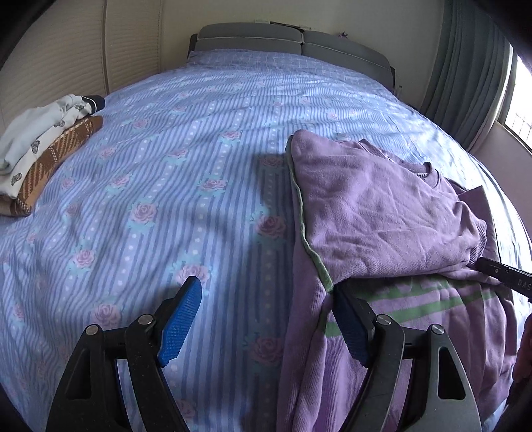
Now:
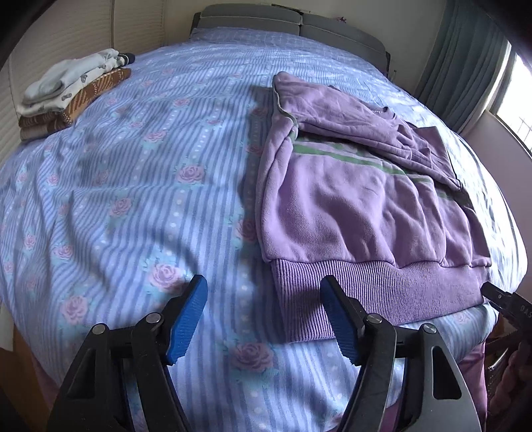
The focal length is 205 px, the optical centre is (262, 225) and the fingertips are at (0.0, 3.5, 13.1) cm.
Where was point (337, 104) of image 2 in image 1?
[390, 196]
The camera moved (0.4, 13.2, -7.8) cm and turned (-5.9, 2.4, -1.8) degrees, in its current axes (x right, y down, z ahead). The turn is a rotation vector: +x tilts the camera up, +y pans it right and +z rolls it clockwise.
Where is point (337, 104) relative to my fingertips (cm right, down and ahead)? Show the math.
In image 1: (390, 196)
Lens distortion: too large to triangulate
Depth by eye ~ 23.6 cm
Right of the camera ~ 10.5 cm
Down from the camera ~ -16.9 cm
Offset = (right, down, depth) - fingertips = (10.5, -16.9, 23.6) - (0.0, 3.5, 13.1) = (10.5, -20.4, 10.5) cm
Between the fingers? no
